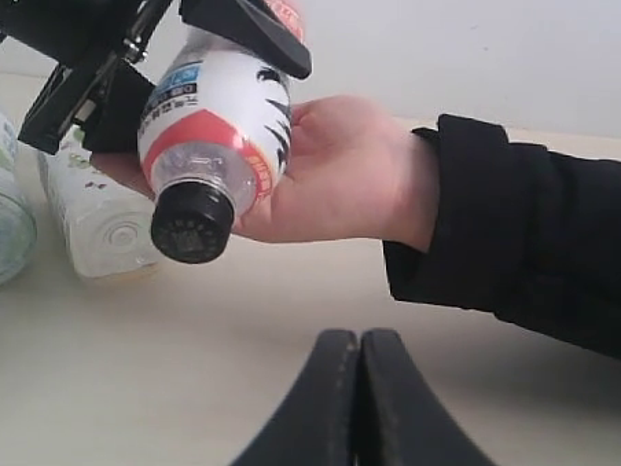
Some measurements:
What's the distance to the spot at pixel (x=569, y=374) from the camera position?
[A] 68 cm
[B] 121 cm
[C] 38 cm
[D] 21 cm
[C]
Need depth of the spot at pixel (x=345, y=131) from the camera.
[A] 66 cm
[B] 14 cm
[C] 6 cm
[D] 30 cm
[D]
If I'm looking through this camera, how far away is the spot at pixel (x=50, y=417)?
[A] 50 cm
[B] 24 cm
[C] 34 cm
[C]
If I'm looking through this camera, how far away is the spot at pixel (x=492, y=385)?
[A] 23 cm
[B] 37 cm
[B]
